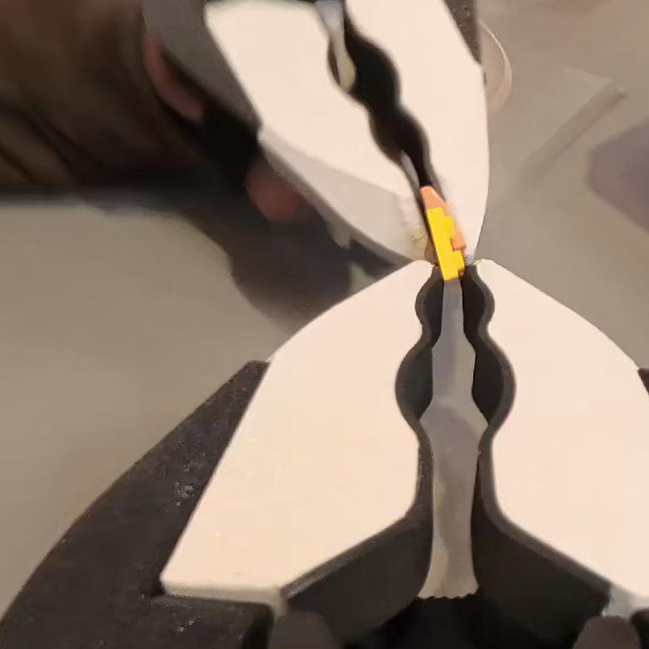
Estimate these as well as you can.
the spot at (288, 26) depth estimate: 16.3 cm.
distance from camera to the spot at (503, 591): 7.2 cm.
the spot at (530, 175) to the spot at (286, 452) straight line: 23.0 cm.
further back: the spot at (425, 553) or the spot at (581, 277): The spot at (581, 277).
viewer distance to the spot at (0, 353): 27.7 cm.
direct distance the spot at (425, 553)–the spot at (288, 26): 14.1 cm.
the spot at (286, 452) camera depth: 8.3 cm.
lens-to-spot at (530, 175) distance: 26.8 cm.
